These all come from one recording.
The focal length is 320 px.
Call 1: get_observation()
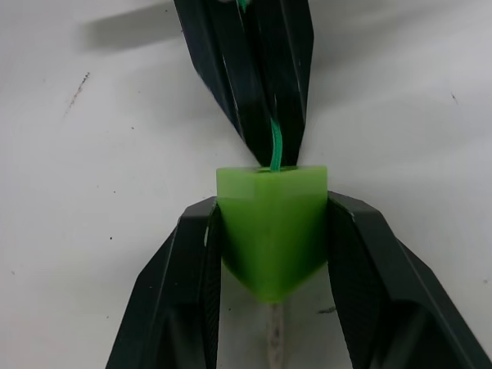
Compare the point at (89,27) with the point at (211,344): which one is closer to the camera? The point at (211,344) is closer to the camera.
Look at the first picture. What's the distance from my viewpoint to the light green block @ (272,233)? It's roughly 0.074 m from the lens.
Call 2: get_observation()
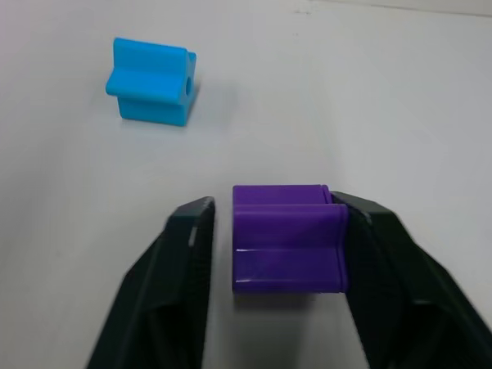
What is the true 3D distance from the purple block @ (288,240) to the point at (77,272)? Estimated: 0.065 m.
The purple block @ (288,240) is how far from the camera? 0.084 m or so.
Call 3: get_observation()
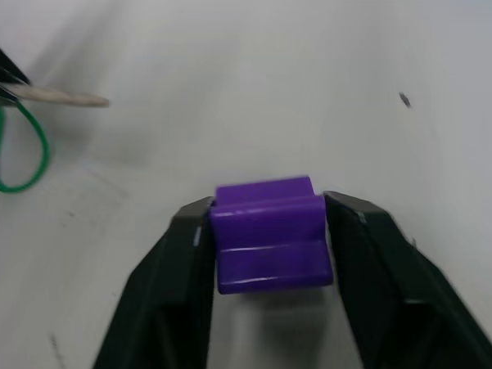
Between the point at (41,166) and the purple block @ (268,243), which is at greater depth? The more distant is the point at (41,166).
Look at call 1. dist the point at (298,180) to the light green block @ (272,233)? The distance is about 0.015 m.
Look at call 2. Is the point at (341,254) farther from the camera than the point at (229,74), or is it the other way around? The point at (229,74), I'd say.
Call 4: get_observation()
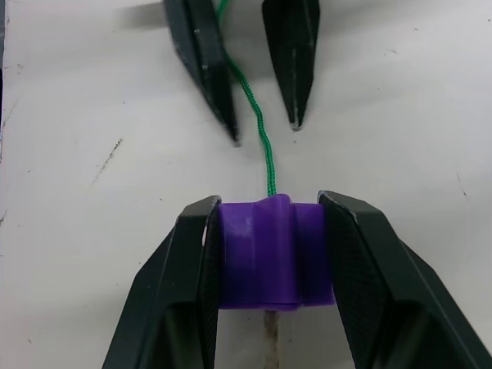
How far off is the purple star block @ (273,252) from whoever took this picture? The depth is 0.083 m.
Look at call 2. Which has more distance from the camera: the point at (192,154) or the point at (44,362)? The point at (192,154), by depth.
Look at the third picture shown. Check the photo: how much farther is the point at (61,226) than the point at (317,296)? Estimated 0.024 m.
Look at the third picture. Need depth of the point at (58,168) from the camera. It's about 0.134 m away.
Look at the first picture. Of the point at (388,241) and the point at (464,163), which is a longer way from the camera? The point at (464,163) is more distant.
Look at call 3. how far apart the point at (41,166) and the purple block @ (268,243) Roughly 0.109 m.
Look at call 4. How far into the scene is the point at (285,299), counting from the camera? Roughly 0.078 m.
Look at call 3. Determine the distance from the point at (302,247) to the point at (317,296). That's roughly 0.020 m.
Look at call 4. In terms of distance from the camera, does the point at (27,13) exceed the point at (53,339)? yes
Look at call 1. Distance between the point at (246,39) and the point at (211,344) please That's roughly 0.071 m.
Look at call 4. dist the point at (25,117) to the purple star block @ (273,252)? 0.117 m
